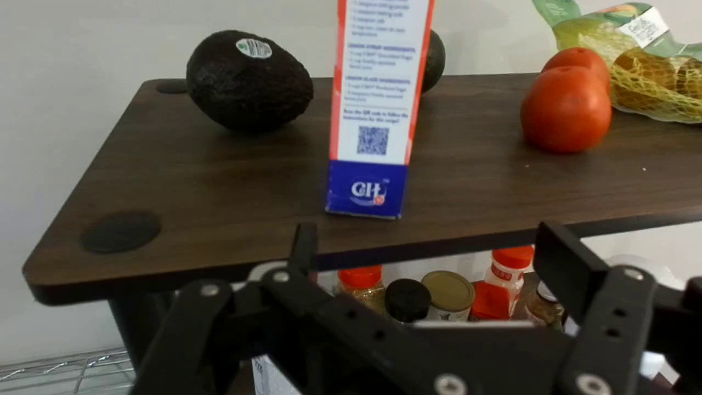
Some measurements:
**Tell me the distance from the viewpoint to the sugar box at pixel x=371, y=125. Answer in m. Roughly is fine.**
The estimated depth of the sugar box at pixel x=371, y=125 from the camera is 0.19 m.

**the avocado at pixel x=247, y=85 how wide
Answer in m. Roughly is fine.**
In reality, the avocado at pixel x=247, y=85 is 0.08 m wide.

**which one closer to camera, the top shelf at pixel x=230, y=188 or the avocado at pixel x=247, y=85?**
Comparing the top shelf at pixel x=230, y=188 with the avocado at pixel x=247, y=85, the nearer to the camera is the top shelf.

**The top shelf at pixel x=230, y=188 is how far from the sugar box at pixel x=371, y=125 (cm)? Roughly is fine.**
The sugar box at pixel x=371, y=125 and the top shelf at pixel x=230, y=188 sit about 9 cm from each other.

